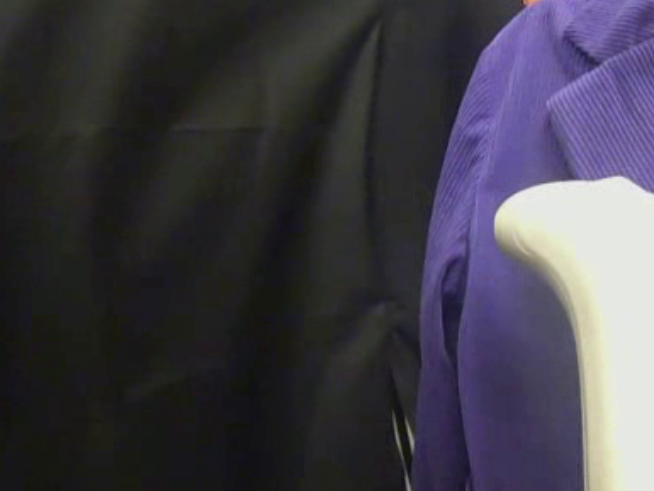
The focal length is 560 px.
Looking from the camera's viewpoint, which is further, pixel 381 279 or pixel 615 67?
pixel 381 279

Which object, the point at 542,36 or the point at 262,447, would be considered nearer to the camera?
the point at 542,36

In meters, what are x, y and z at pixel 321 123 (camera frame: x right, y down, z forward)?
(-0.028, -0.262, 1.071)

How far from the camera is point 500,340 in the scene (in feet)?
0.975

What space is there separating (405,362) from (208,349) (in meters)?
0.445

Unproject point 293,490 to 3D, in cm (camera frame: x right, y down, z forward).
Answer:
(-11.2, 50.8, 99.6)

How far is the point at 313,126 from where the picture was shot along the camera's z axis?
3.471 feet

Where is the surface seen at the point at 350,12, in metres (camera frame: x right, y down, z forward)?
(-0.015, -0.543, 1.094)

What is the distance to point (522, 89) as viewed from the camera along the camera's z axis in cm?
31.9

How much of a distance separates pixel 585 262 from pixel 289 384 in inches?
36.59

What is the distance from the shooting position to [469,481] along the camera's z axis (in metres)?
0.320

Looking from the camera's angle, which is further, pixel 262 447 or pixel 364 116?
pixel 364 116

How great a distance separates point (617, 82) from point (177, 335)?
77.1 centimetres

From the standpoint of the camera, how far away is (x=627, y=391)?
0.399ft

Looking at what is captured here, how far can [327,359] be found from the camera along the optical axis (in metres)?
1.092

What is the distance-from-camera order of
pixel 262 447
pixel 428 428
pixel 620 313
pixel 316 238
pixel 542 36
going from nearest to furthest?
pixel 620 313 < pixel 542 36 < pixel 428 428 < pixel 262 447 < pixel 316 238

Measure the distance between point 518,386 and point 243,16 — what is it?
2.902 ft

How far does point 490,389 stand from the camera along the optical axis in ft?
0.979

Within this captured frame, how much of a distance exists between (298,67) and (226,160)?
0.247 metres

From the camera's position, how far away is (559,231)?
160mm

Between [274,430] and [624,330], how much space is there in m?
0.945

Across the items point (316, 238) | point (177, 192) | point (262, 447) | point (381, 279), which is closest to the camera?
point (177, 192)

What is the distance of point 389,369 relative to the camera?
1149 millimetres
